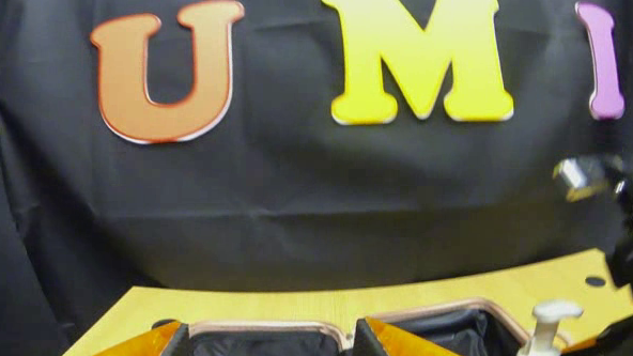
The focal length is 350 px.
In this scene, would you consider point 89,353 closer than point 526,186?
Yes

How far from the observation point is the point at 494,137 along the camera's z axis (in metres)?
0.556

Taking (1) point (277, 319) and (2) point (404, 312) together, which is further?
(1) point (277, 319)

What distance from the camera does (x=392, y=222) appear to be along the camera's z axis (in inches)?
23.06

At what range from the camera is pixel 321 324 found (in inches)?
16.49

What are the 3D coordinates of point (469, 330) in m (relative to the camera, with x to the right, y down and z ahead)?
(0.231, 0.249, 0.415)

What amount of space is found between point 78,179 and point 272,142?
1.269ft

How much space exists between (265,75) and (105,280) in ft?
1.909

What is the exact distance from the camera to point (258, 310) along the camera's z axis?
55.0 centimetres

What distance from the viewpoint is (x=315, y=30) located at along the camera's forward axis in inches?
20.91

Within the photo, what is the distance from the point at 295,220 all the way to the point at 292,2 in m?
0.439

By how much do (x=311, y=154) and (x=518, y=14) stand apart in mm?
536

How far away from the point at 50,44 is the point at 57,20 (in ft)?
0.212

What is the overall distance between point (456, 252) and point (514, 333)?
0.841 ft

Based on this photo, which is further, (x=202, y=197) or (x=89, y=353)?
(x=202, y=197)

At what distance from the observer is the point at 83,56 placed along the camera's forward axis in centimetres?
51.9

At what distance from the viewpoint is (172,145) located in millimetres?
553

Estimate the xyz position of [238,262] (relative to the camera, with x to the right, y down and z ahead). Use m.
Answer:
(-0.141, 0.178, 0.598)

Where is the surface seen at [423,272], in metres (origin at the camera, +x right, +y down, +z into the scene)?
(0.212, 0.205, 0.614)

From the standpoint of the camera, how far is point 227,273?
1.980 ft

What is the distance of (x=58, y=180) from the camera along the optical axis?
0.525 meters
